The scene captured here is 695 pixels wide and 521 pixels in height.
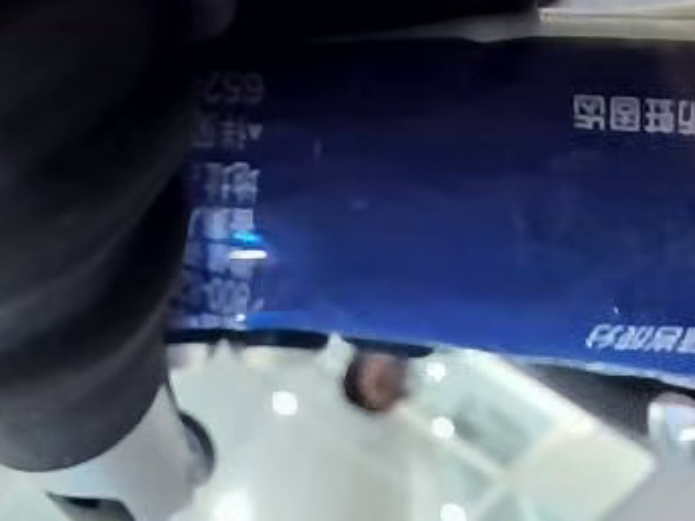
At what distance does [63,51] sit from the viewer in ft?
0.147

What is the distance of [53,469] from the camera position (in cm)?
8.7

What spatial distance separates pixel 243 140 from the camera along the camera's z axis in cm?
7.4

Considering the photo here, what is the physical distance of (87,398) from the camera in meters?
0.074

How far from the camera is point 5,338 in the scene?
0.211 ft

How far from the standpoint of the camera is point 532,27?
82 mm

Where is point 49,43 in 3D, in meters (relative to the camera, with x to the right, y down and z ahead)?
(-0.022, -0.016, 0.044)

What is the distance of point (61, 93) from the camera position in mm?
46

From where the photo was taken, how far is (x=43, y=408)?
0.071 meters

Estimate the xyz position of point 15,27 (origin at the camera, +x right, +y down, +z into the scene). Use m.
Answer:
(-0.023, -0.016, 0.041)

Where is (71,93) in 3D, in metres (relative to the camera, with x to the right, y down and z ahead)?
(-0.022, -0.013, 0.047)

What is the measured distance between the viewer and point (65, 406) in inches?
2.89
